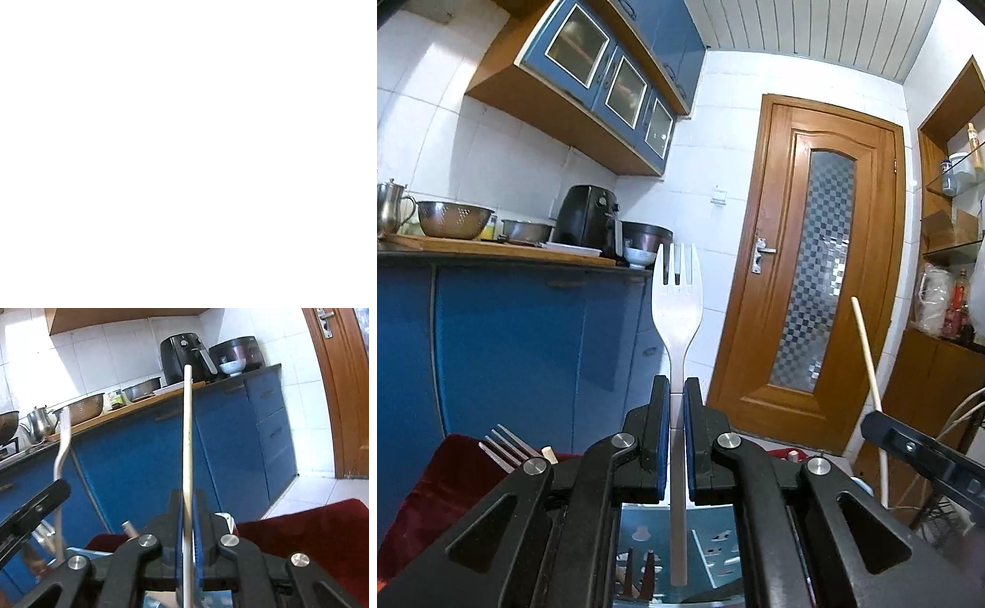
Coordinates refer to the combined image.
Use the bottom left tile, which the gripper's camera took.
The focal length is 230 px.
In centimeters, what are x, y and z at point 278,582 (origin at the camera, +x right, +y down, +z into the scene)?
(3.1, 4.2, 6.4)

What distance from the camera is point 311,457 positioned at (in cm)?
138.9

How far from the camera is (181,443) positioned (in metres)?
0.851

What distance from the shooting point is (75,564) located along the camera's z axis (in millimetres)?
65

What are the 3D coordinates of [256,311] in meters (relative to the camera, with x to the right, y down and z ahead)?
(0.464, -0.928, 1.199)

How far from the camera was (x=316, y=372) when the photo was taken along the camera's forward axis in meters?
1.121

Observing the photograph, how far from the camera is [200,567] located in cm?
7.4

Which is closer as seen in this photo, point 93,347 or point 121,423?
point 121,423

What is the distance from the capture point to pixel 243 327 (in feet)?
4.345

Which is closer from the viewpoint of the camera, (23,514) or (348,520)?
(23,514)

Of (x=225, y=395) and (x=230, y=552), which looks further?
(x=225, y=395)

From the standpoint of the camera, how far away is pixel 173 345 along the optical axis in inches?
41.69

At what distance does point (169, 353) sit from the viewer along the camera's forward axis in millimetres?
1108

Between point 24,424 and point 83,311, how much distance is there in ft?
1.996

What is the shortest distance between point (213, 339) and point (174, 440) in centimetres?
111.5

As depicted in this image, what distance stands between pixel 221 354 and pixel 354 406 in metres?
0.859

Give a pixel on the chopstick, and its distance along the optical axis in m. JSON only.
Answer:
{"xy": [188, 433], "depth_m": 0.140}

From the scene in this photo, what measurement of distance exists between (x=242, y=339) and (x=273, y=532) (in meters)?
1.163
